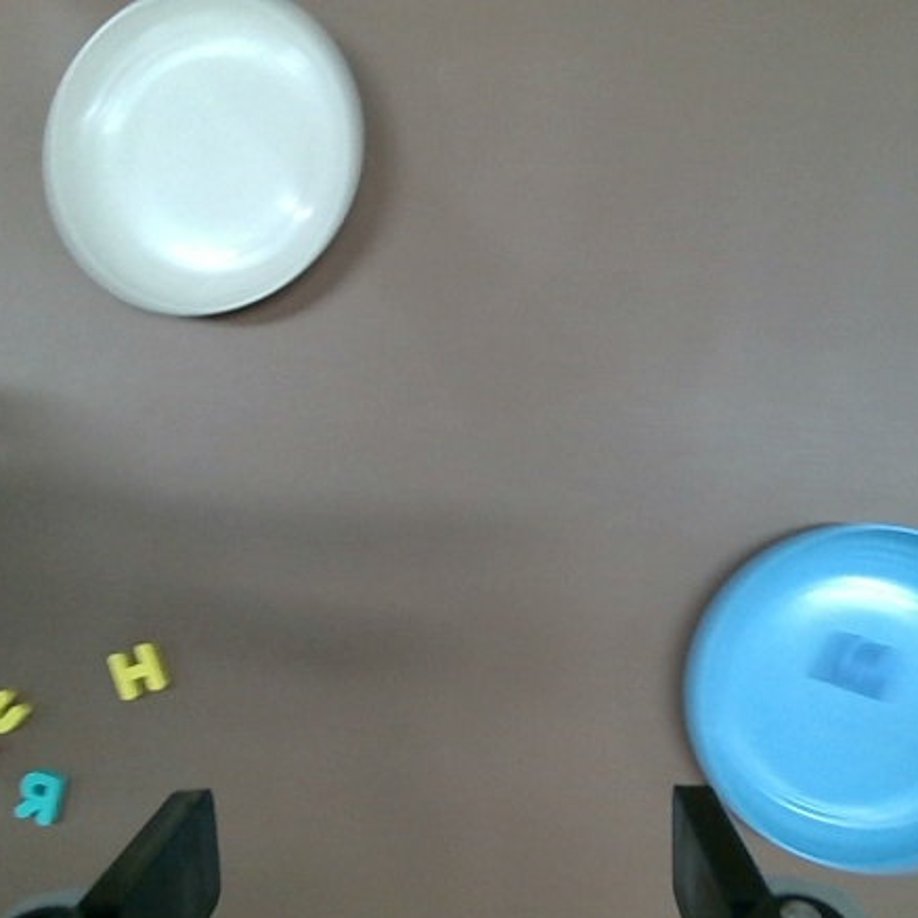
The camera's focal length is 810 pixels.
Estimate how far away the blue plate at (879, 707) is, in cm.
46.3
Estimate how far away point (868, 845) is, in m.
0.463
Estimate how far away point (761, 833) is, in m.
0.465
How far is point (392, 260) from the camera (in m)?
0.503
